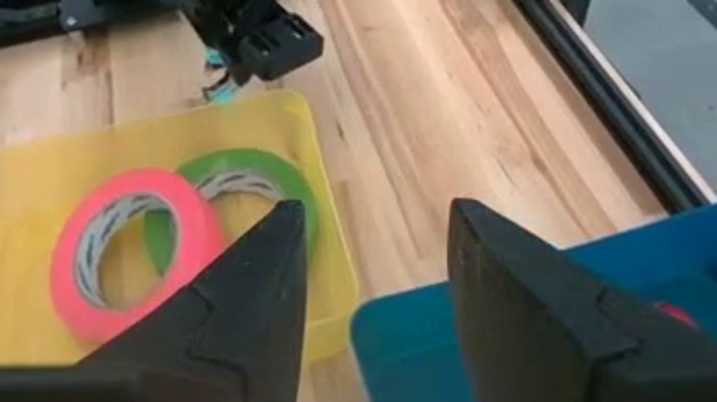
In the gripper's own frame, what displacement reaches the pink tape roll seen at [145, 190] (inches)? Left 5 inches, then down 6 inches, then forward 12 inches
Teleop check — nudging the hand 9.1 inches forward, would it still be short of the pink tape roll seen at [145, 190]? Yes
